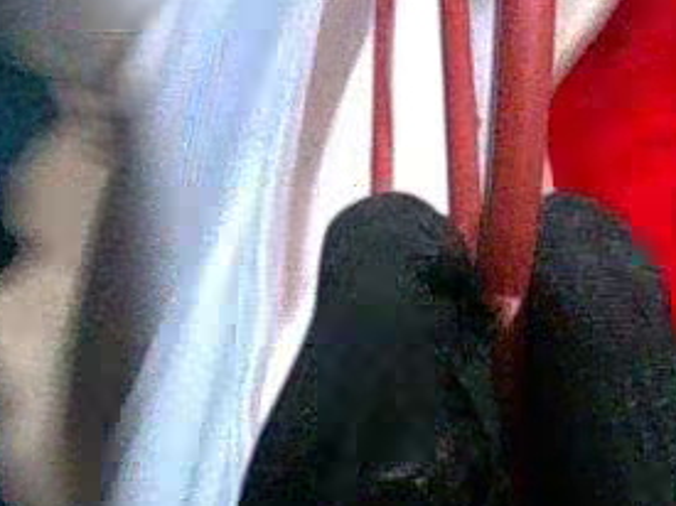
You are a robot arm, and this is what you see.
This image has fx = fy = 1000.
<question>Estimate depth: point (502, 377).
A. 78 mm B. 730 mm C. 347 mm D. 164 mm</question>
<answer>A</answer>
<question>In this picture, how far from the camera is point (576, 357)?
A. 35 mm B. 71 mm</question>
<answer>B</answer>
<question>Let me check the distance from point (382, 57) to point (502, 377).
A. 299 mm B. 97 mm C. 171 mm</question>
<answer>B</answer>
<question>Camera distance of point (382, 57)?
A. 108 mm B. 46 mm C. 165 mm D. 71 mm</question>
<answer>C</answer>
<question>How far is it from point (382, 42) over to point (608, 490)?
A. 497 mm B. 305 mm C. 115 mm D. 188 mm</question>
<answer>C</answer>
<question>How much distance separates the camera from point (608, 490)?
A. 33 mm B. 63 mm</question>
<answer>B</answer>
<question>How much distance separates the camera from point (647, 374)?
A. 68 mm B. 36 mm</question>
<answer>A</answer>
